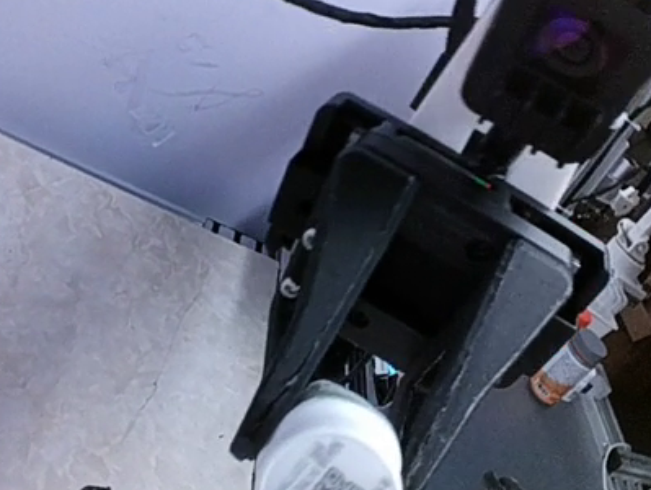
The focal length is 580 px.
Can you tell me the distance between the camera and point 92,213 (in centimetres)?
57.8

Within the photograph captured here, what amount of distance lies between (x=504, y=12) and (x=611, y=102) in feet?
0.095

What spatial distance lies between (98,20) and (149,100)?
0.383 ft

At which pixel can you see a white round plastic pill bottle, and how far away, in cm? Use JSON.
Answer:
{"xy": [328, 481], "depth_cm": 9.1}

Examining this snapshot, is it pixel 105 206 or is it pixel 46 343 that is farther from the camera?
pixel 105 206

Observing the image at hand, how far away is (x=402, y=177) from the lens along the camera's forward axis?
145 mm

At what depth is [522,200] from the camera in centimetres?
16.0

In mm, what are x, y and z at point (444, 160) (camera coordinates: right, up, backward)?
(34, 23, -159)

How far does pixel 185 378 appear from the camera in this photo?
0.484 meters

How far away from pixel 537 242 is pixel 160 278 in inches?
18.65

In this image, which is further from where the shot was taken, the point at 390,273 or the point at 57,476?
the point at 57,476

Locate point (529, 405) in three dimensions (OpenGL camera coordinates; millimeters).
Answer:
(272, -213, -717)

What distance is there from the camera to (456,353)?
126 millimetres

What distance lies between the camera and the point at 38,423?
0.376 m

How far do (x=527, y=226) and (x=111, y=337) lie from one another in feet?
1.352

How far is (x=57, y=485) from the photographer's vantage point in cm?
34.9

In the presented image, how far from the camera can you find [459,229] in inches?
5.96

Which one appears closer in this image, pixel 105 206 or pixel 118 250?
pixel 118 250
